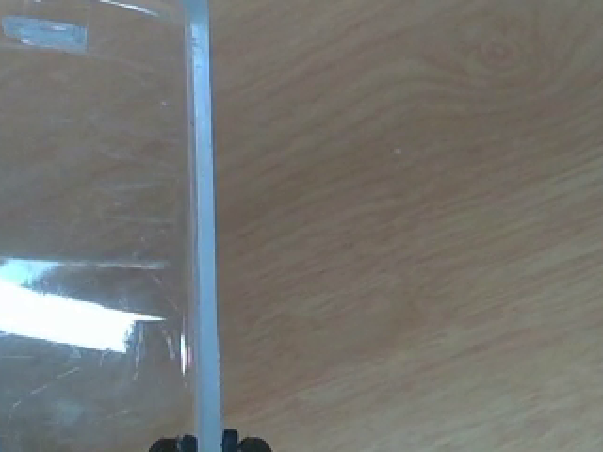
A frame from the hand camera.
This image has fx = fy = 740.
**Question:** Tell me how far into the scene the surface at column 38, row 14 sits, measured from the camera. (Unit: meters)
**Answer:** Approximately 0.332 m.

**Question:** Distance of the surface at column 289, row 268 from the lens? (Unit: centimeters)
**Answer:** Around 28.8 cm.

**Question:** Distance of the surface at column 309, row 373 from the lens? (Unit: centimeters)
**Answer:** About 28.0 cm from the camera.

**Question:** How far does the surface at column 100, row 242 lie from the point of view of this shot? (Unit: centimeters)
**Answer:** Its depth is about 30.5 cm.

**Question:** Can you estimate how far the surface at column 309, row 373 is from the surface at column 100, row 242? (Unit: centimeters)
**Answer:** Looks like 10.3 cm.

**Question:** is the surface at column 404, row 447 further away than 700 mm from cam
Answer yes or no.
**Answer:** no

